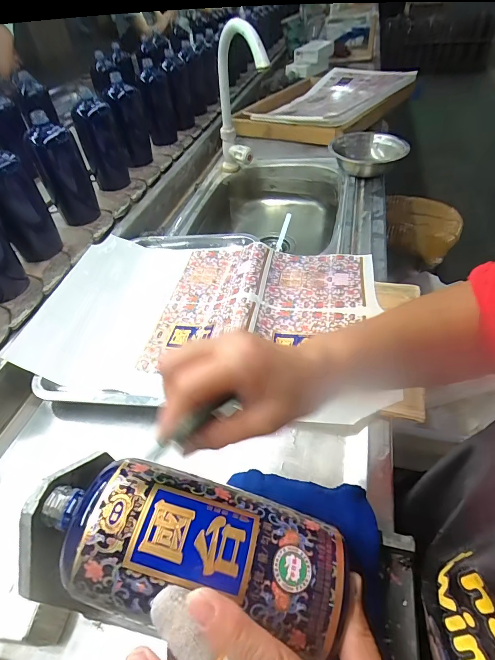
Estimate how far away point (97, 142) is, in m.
0.74
